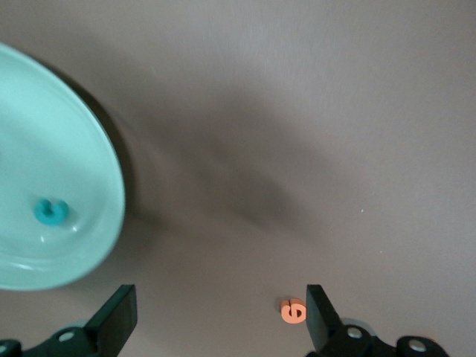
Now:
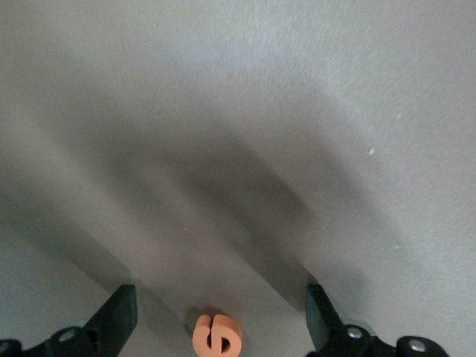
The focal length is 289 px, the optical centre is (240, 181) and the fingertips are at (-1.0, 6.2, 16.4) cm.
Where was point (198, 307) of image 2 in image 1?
[281, 296]
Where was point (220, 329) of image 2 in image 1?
[295, 306]
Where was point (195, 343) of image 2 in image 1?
[282, 315]
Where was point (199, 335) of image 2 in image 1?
[285, 310]
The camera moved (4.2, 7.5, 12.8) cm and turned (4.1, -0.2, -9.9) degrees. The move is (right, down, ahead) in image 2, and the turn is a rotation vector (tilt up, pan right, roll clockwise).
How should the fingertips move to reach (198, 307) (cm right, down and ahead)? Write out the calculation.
In image 1: (281, 296)
Lens distortion: small
Without the rotation = (281, 296) rotated by (-4.1, 0.2, 9.9) degrees = (261, 326)
Disparity in x = 261 − 198 = 63 px
Pixels from centre = 261 − 240 = 21 px
Depth = (focal length × move right − pixels from centre × move ahead) / disparity = (289 × 4.2 − 21 × 12.8) / 63 = (1213.8 − 268.8) / 63 = 945 / 63 = 15.0 cm
Right of the camera = (x − centre x) × depth / focal length = (198 − 240) × 15.0 / 289 = -2.2 cm
Down from the camera = (y − centre y) × depth / focal length = (307 − 181) × 15.0 / 289 = 6.5 cm
From the fingertips = (right, down, depth) − fingertips = (-2.2, 6.5, 15.0) − (-1.0, 6.2, 16.4) = (-1.2, 0.3, -1.4) cm
Between the fingers? yes
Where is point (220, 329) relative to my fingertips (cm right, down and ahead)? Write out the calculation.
In image 1: (295, 306)
Lens distortion: small
Without the rotation = (295, 306) rotated by (-4.1, 0.2, 9.9) degrees = (273, 339)
Disparity in x = 273 − 220 = 53 px
Pixels from centre = 273 − 240 = 33 px
Depth = (focal length × move right − pixels from centre × move ahead) / disparity = (289 × 4.2 − 33 × 12.8) / 53 = (1213.8 − 422.4) / 53 = 791.4 / 53 = 14.9 cm
Right of the camera = (x − centre x) × depth / focal length = (220 − 240) × 14.9 / 289 = -1.0 cm
Down from the camera = (y − centre y) × depth / focal length = (329 − 181) × 14.9 / 289 = 7.6 cm
From the fingertips = (right, down, depth) − fingertips = (-1.0, 7.6, 14.9) − (-1.0, 6.2, 16.4) = (0.0, 1.4, -1.5) cm
Between the fingers? maybe
